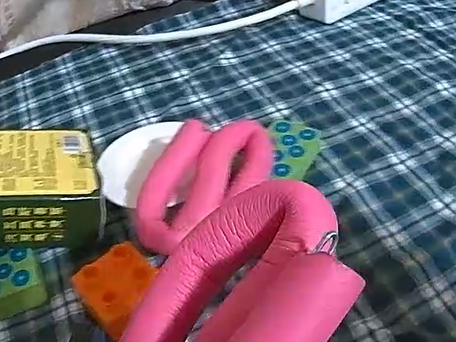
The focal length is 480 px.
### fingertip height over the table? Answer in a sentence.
To bring its tips level with the table, the hand must descend 5.9 cm.

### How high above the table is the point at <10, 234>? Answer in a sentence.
The point at <10, 234> is 2.6 cm above the table.

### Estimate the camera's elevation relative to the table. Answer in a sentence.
The lens's height over the table is 17.5 cm.

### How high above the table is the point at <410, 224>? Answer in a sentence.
Measured up from the table, the point at <410, 224> is at 0.0 cm.

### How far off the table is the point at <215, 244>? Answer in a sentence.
Relative to the table, the height of the point at <215, 244> is 8.9 cm.

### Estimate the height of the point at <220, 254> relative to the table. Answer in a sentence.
Measured up from the table, the point at <220, 254> is at 8.7 cm.

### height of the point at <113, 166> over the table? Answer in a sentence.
Relative to the table, the height of the point at <113, 166> is 1.9 cm.

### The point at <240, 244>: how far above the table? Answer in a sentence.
The point at <240, 244> is 8.8 cm above the table.

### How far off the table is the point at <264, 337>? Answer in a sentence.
Relative to the table, the height of the point at <264, 337> is 9.7 cm.

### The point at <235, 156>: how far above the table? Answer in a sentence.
Measured up from the table, the point at <235, 156> is at 3.1 cm.

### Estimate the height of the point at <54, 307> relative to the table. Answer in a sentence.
Relative to the table, the height of the point at <54, 307> is 0.0 cm.

